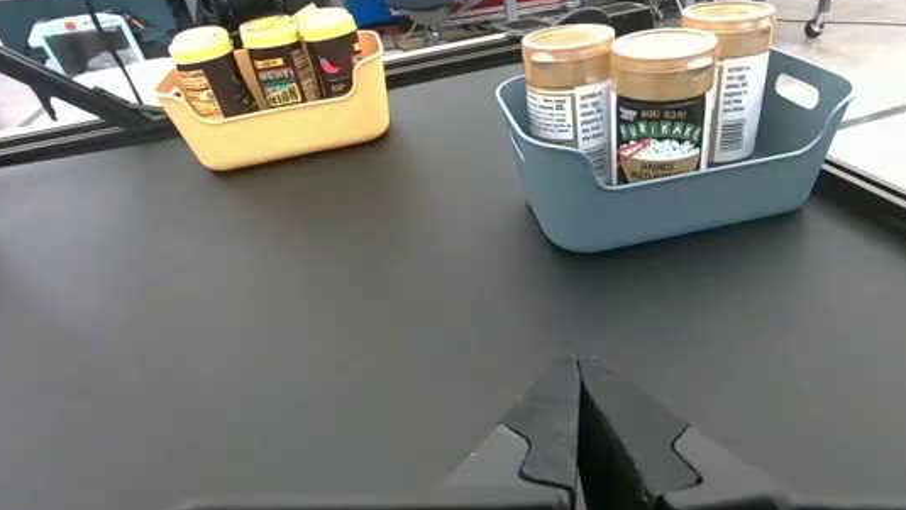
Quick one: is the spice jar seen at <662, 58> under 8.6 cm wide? yes
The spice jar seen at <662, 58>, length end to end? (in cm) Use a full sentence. The length of the spice jar seen at <662, 58> is about 8.3 cm.
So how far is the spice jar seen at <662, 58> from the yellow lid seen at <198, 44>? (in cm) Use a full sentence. In the real scene, the spice jar seen at <662, 58> and the yellow lid seen at <198, 44> are separated by 40.4 cm, point to point.
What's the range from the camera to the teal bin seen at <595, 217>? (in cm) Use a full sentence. Measured from the camera, the teal bin seen at <595, 217> is 31.9 cm away.
